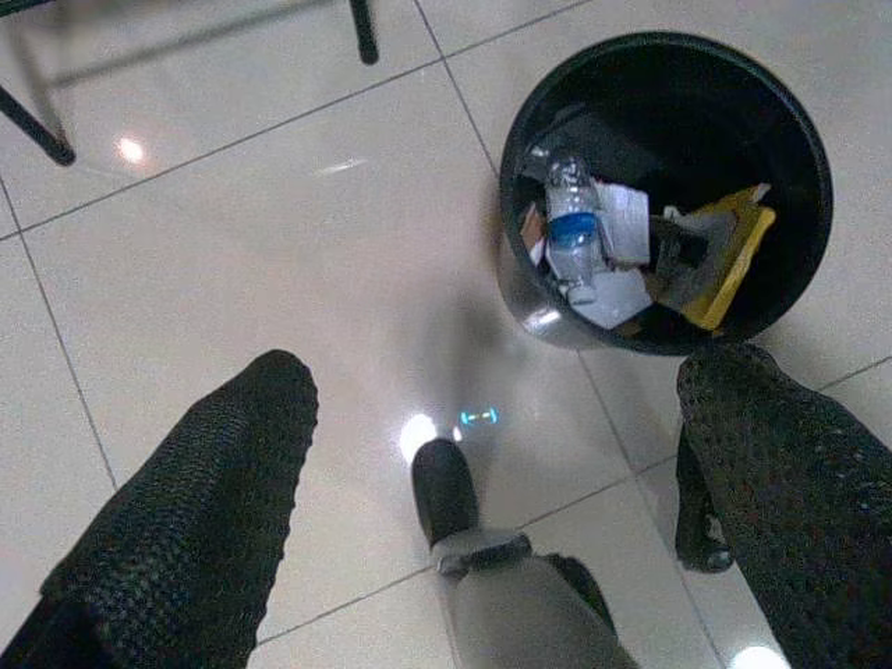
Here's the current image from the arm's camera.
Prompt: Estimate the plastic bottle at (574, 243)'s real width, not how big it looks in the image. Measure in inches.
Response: 1.9 in

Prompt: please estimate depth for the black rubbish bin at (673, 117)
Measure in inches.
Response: 20.5 in

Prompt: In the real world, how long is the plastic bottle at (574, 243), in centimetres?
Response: 15.8 cm

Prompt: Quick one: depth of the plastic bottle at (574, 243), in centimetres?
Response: 57.0 cm

